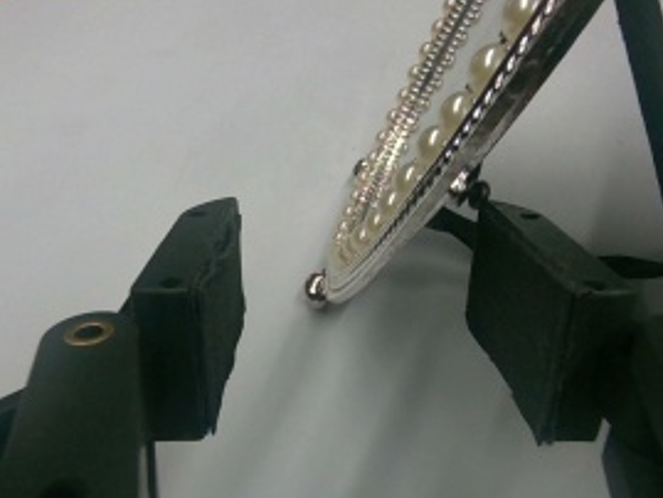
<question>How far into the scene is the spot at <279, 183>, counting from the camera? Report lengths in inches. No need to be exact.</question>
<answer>Along the camera's viewing axis, the spot at <279, 183> is 8 in out.</answer>
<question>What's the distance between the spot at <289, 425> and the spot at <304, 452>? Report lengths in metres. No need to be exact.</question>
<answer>The spot at <304, 452> lies at a distance from the spot at <289, 425> of about 0.01 m.</answer>
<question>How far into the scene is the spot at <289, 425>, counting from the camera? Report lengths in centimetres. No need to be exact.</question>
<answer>The spot at <289, 425> lies at roughly 15 cm from the camera.</answer>
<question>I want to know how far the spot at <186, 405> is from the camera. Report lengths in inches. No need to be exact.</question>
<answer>Along the camera's viewing axis, the spot at <186, 405> is 3 in out.</answer>
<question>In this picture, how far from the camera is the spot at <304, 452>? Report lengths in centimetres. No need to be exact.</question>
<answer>The range from the camera to the spot at <304, 452> is 15 cm.</answer>
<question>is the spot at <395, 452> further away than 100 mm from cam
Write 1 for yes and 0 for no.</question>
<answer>1</answer>
